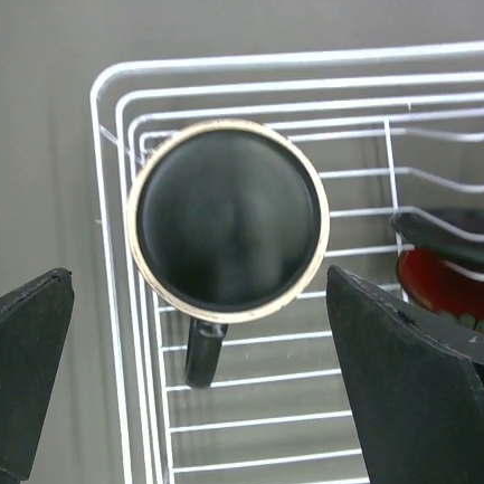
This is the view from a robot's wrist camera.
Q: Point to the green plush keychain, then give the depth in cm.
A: not in this picture
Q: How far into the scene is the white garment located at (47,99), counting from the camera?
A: white garment not found
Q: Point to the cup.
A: (228,222)
